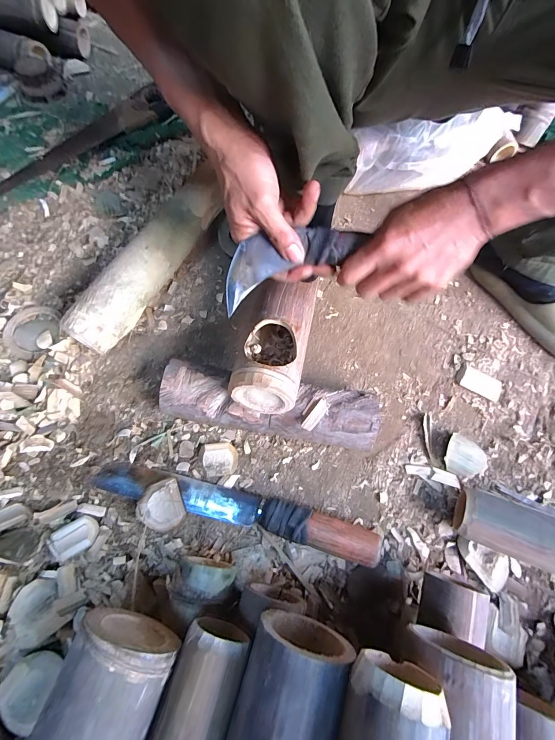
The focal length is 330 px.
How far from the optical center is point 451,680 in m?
0.232

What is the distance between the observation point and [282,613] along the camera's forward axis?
0.965ft

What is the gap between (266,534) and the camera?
1.283ft

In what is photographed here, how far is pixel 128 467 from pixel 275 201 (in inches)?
13.85

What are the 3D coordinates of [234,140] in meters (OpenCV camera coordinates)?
(-0.035, -0.189, 0.276)

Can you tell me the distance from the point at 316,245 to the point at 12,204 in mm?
575

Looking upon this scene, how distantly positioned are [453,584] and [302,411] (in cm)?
22.3

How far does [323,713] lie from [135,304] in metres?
0.457

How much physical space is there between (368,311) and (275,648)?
0.433 metres

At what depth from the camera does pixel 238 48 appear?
0.573 ft

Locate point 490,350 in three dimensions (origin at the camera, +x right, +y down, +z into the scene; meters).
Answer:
(0.319, -0.029, 0.499)

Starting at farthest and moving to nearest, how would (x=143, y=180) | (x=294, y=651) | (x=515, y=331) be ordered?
(x=143, y=180) > (x=515, y=331) > (x=294, y=651)

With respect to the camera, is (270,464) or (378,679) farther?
(270,464)

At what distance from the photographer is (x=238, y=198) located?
0.286m

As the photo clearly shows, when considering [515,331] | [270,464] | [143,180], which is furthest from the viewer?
[143,180]

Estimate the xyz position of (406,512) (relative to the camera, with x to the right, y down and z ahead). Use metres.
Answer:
(0.160, 0.177, 0.415)

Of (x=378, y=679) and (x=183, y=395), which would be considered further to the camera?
(x=183, y=395)

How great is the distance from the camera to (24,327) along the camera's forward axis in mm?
482

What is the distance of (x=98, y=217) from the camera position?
57.3 cm

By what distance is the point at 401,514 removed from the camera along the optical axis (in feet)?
1.357

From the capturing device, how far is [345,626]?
13.97 inches

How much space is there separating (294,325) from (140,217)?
0.395 metres

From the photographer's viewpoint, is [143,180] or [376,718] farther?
[143,180]
